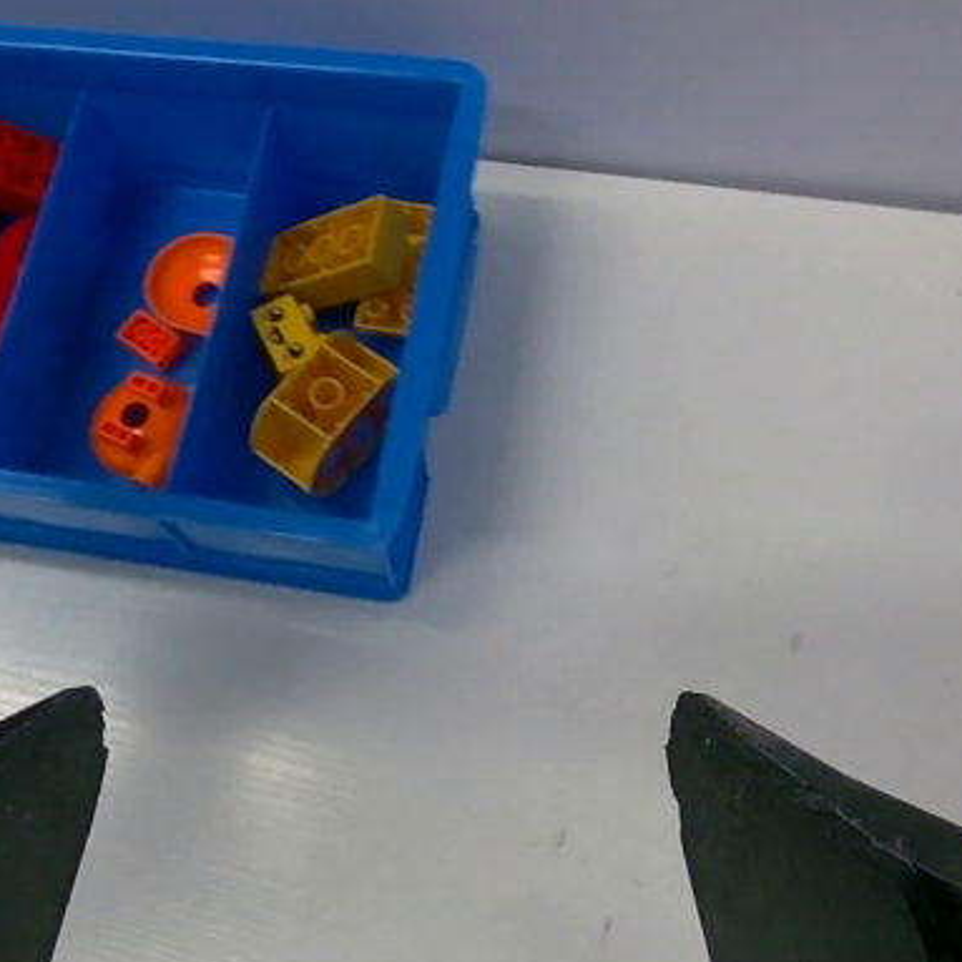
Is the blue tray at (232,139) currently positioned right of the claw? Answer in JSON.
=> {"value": false}
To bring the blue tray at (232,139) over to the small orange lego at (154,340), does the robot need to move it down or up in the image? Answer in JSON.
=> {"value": "down"}
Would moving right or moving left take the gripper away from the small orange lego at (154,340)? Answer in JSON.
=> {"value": "right"}
